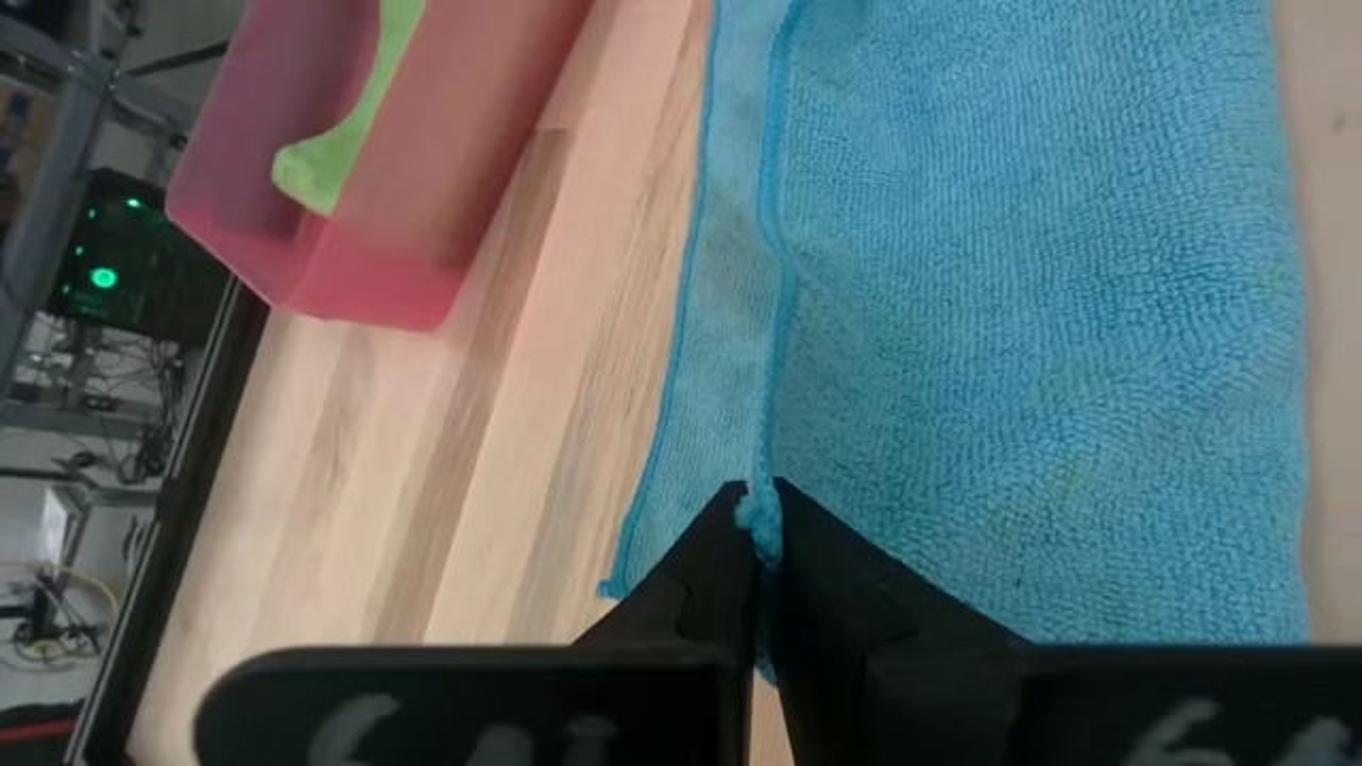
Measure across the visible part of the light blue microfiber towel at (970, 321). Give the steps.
Physical size: about 16.0 cm
Endpoints: (677, 321), (1301, 321)
Size in the image = 1301 - 677 = 624 px
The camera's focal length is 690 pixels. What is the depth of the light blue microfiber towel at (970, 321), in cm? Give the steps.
Distance = focal length * physical size / size in the image = 690 * 16.0 / 624 = 17.7 cm
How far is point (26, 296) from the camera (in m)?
2.122
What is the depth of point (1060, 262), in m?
0.166
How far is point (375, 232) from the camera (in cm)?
27.4
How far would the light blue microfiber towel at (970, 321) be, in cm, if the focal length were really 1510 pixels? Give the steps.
Distance = focal length * physical size / size in the image = 1510 * 16.0 / 624 = 38.7 cm
